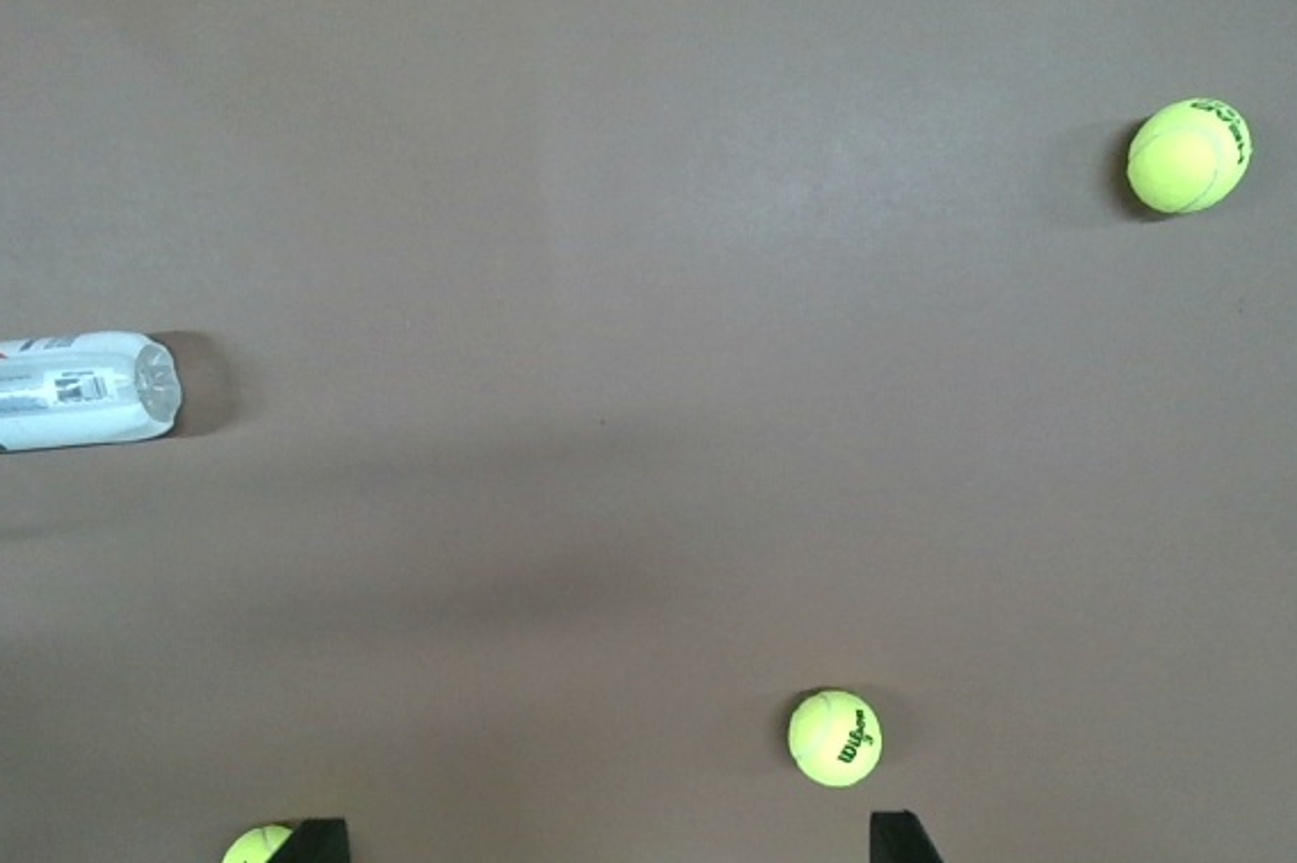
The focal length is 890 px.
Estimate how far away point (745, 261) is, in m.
0.61
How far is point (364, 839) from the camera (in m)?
0.73
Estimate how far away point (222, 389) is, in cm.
64.2
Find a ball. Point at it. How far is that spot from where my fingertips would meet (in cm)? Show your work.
Where the fingertips would meet: at (611, 827), depth ~ 16.4 cm
Ball: at (1190, 154), depth ~ 53.1 cm
Ahead = object depth - fingertip depth = 53.1 - 16.4 = 36.7 cm
Right of the fingertips ~ 32.7 cm
Down from the fingertips ~ -27.3 cm
Straight-line distance = sqrt(ahead**2 + right**2 + down**2) = sqrt(36.7**2 + 32.7**2 + (-27.3)**2) = 56.2 cm
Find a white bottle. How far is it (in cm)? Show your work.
Location: (103, 386)
Opposite edges: (51, 338), (60, 445)
Span in pixels = sqrt((60 - 51)**2 + (445 - 338)**2) = 107 px
Real span ~ 7.1 cm
Depth = focal length * real span / span in pixels = 890 * 7.1 / 107 = 59.1 cm
